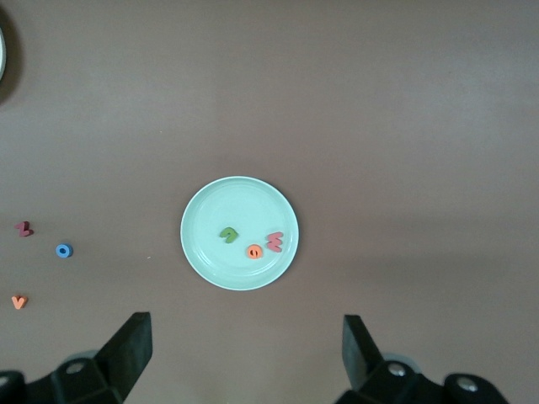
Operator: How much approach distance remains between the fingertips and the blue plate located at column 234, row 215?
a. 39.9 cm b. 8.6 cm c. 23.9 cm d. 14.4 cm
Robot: a.
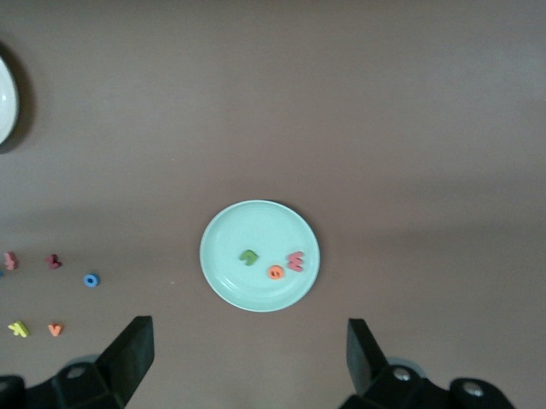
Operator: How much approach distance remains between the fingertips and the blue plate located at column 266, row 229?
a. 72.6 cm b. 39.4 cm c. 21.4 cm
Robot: b.
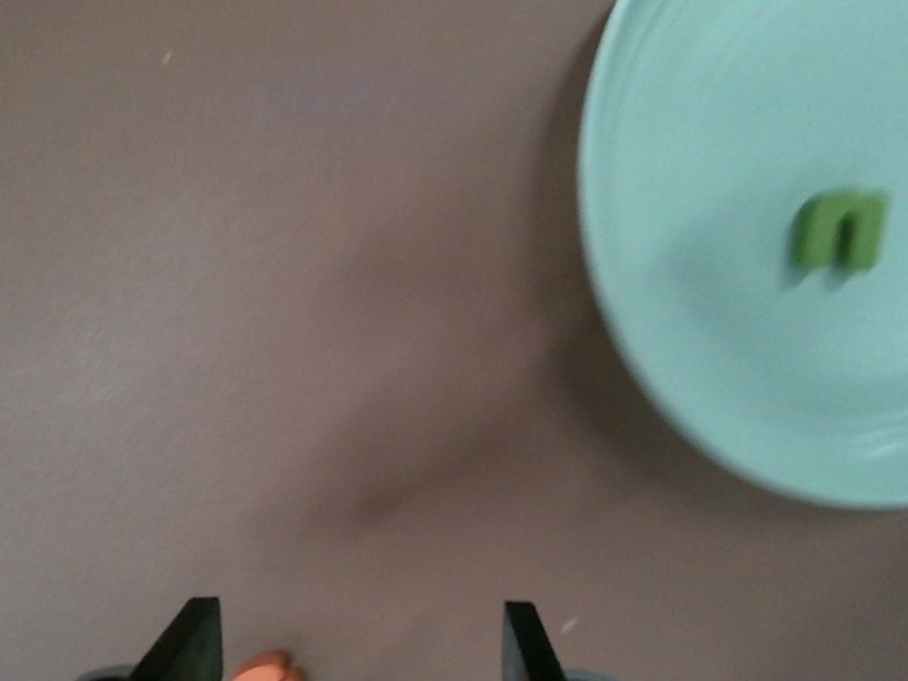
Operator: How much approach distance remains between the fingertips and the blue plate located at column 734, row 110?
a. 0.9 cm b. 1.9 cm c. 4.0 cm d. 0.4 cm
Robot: c.
